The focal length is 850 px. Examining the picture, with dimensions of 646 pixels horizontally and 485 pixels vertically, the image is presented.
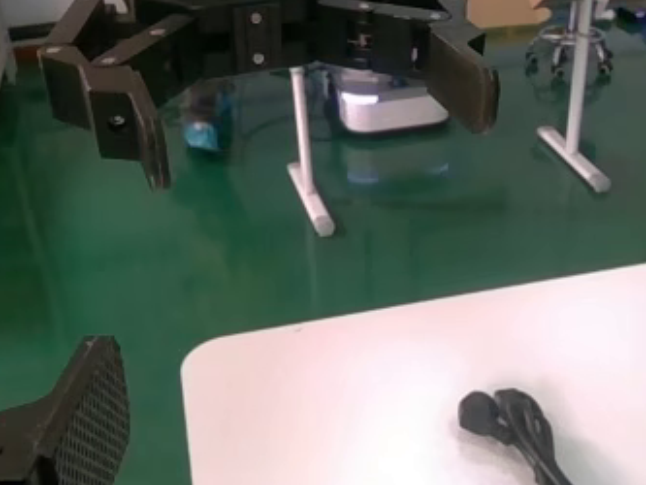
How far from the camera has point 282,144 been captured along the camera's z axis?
308.8 centimetres

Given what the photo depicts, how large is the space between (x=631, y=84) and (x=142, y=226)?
6.652 ft

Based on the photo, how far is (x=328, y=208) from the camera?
2625mm

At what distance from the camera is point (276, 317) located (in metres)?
2.138

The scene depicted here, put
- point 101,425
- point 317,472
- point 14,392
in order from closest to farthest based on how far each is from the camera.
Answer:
point 101,425, point 317,472, point 14,392

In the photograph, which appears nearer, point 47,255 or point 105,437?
point 105,437

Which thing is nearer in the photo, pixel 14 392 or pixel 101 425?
pixel 101 425

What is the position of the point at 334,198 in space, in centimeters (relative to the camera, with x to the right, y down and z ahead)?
(3.8, -13.3, 267.8)

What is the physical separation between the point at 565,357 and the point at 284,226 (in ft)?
5.836

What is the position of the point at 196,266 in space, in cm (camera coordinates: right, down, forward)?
(-35.1, 7.1, 238.0)

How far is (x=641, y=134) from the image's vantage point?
9.723 ft

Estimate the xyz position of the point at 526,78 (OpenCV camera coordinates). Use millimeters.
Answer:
(836, -666, 3514)

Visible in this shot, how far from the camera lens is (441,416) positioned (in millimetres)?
748

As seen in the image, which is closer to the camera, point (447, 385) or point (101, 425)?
point (101, 425)

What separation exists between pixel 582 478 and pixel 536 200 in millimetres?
1997

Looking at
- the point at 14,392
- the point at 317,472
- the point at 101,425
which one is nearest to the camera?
the point at 101,425

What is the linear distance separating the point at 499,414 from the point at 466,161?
2252 mm

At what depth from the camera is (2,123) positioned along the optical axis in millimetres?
3415

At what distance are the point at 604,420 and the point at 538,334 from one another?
0.134m

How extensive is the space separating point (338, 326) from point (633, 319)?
0.304 m

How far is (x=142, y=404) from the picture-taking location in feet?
6.113

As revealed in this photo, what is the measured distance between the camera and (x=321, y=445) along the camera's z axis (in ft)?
2.366

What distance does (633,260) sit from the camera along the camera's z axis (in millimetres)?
2261
